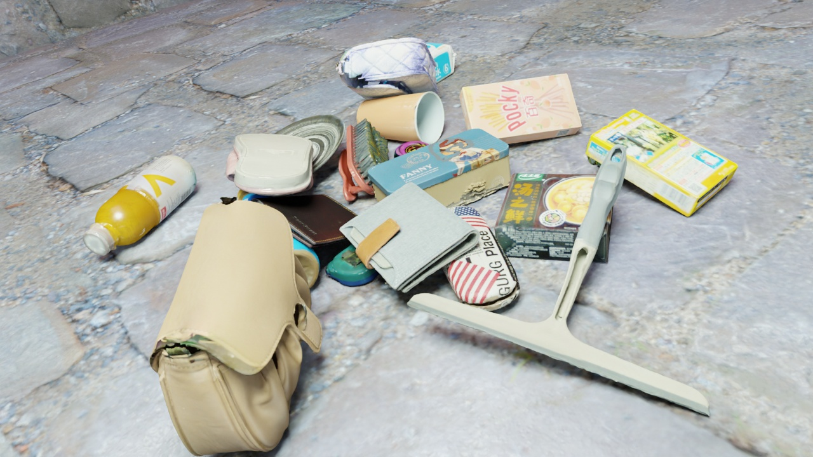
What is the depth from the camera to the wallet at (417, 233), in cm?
60.3
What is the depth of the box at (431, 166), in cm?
73.5
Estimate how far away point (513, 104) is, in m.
0.80
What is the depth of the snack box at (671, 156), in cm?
66.8
